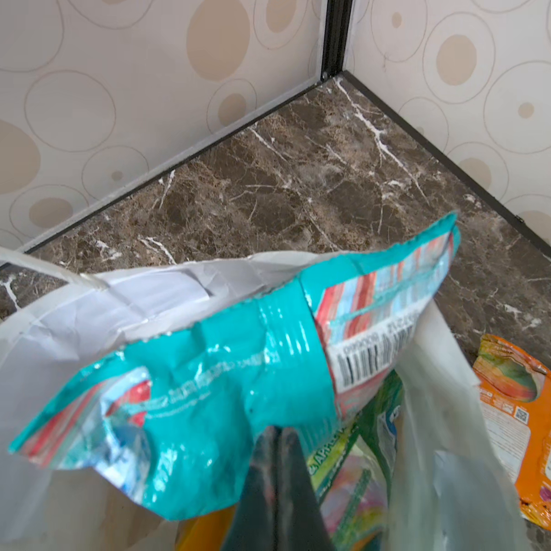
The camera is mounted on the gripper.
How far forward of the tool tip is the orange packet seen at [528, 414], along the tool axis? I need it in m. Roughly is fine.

0.15

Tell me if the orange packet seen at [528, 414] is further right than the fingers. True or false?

true

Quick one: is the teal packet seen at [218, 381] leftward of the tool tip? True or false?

true

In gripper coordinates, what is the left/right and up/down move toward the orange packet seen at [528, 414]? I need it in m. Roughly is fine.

0.25 to the right; 0.17 down

